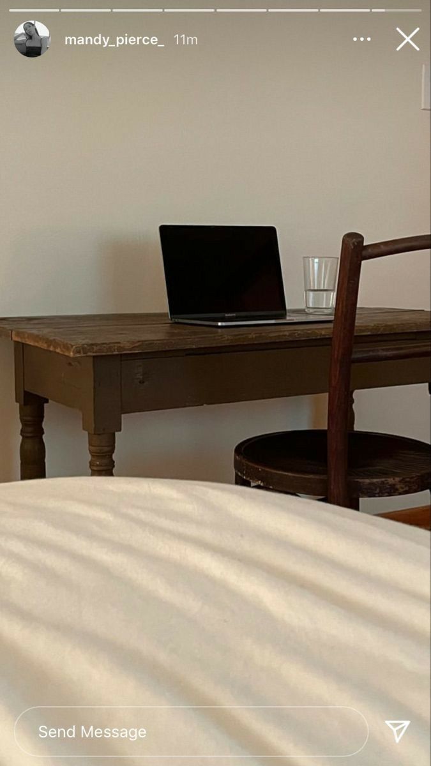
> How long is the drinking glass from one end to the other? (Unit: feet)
0.4 ft, roughly.
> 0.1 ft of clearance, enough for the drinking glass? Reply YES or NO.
NO
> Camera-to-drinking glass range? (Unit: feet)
It's 9.8 ft away.
